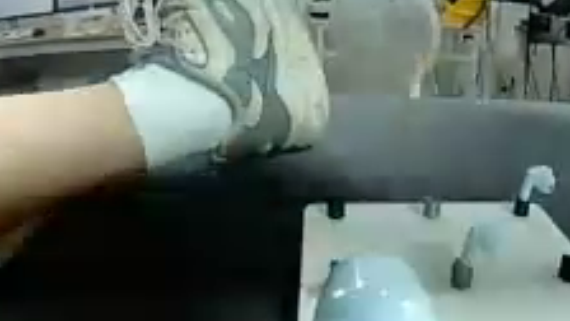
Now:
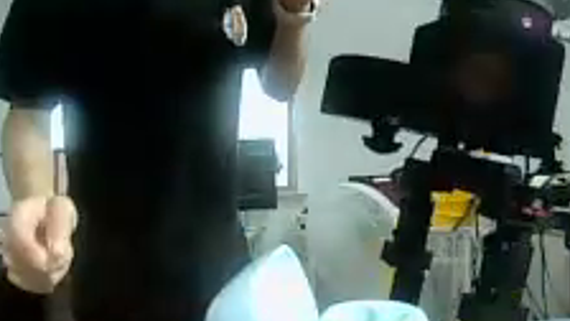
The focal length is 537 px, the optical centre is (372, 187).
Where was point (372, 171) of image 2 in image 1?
out of view
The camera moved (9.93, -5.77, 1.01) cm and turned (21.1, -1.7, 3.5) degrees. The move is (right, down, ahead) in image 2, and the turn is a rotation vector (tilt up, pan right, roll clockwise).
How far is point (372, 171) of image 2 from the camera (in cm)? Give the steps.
Same point in image 1: out of view, so can't triangulate
Depth ≈ 280.0 cm
